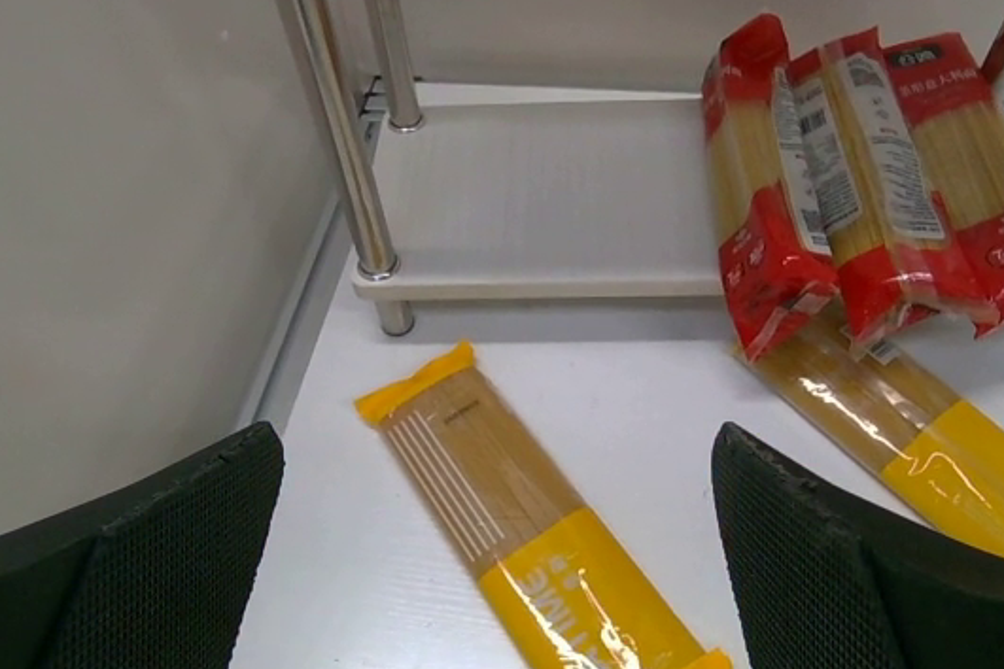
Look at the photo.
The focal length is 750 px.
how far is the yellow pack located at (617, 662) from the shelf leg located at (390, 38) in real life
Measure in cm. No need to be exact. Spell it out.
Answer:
Forty-four centimetres.
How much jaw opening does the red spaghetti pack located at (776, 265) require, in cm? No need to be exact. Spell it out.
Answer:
Six centimetres.
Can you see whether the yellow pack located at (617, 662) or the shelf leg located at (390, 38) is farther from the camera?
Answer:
The shelf leg.
